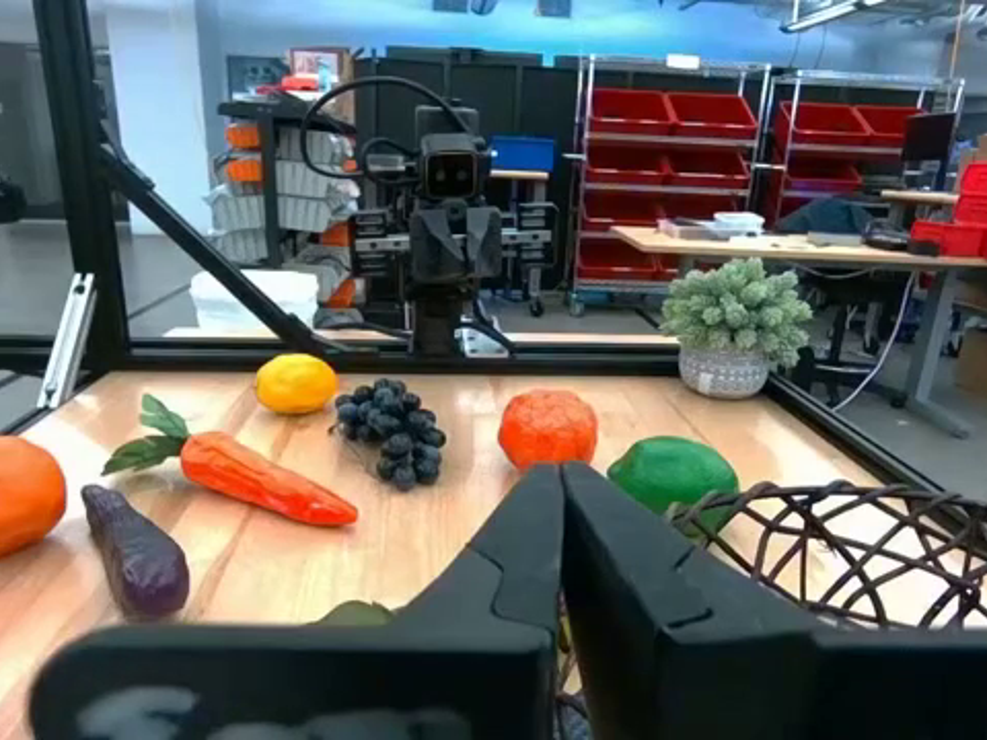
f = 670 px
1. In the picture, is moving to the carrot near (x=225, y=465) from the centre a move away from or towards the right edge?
Away from.
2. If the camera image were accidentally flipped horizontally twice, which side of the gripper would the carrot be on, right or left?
Left.
